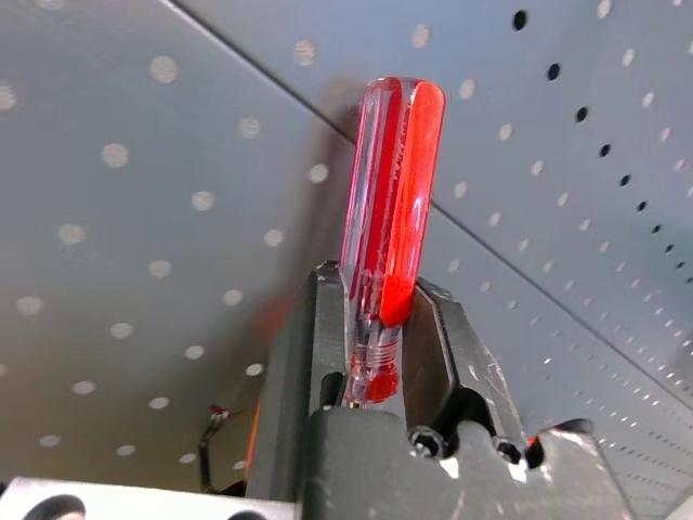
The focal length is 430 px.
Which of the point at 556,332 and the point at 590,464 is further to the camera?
the point at 556,332

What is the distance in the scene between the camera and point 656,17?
0.496 ft

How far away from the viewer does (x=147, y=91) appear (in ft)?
0.34

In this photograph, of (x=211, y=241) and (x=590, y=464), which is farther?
(x=211, y=241)

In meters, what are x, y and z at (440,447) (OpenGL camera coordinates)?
(0.015, -0.028, -0.066)

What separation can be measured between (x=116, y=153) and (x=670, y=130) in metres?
0.21

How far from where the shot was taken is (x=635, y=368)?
0.27 meters

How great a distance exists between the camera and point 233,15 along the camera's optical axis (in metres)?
0.10

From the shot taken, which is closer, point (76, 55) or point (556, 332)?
point (76, 55)

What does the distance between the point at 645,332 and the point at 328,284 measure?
0.24m

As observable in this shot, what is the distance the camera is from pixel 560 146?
16.2 cm

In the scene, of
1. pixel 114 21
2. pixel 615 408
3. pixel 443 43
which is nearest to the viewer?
pixel 114 21

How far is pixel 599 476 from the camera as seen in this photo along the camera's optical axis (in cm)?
6.6

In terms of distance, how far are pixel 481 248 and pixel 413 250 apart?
0.233 feet

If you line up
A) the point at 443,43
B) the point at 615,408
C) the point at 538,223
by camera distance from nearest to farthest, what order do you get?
the point at 443,43
the point at 538,223
the point at 615,408

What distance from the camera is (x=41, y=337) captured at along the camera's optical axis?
12.1 cm

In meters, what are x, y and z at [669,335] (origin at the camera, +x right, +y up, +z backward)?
(0.206, -0.046, -0.268)

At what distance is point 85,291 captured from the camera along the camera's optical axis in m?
0.12

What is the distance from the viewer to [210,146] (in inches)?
4.53

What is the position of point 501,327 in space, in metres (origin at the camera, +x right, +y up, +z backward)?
(0.073, -0.030, -0.200)

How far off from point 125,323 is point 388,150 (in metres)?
0.09

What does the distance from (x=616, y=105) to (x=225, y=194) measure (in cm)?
15.0
